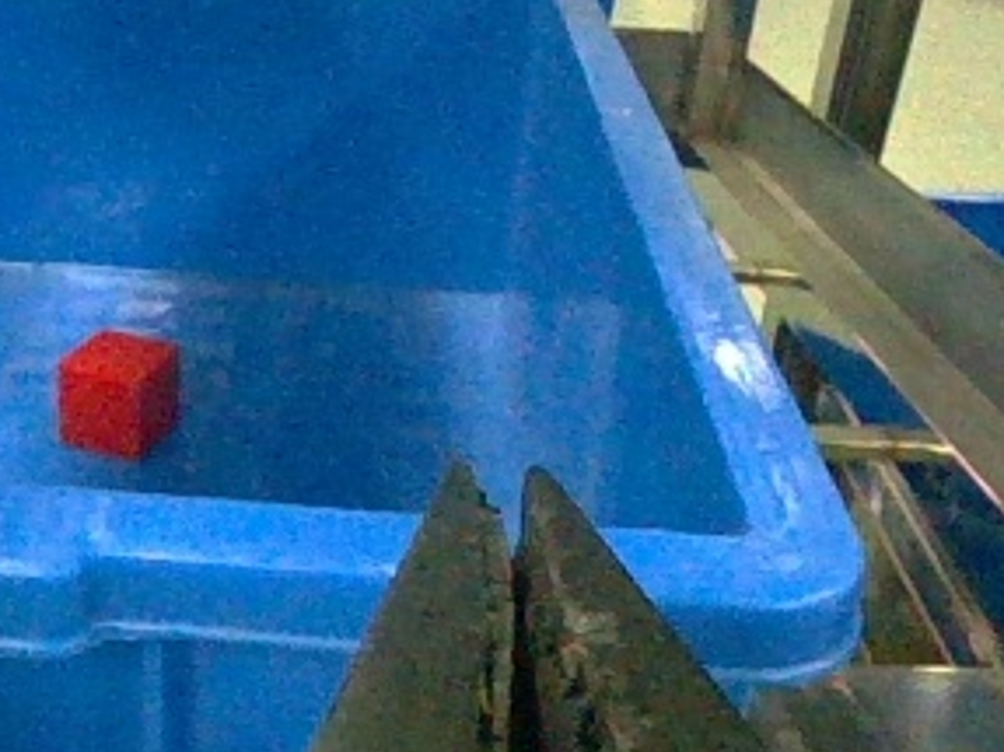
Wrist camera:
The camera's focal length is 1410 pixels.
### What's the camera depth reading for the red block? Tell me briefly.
533mm.

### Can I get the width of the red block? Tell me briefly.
roughly 47mm

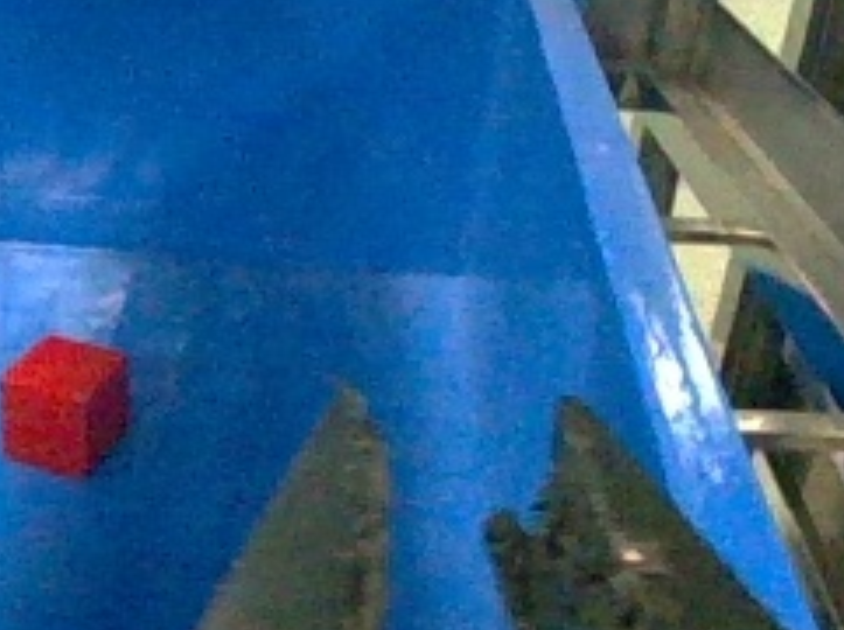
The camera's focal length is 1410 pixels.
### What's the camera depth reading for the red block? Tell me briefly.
509mm.

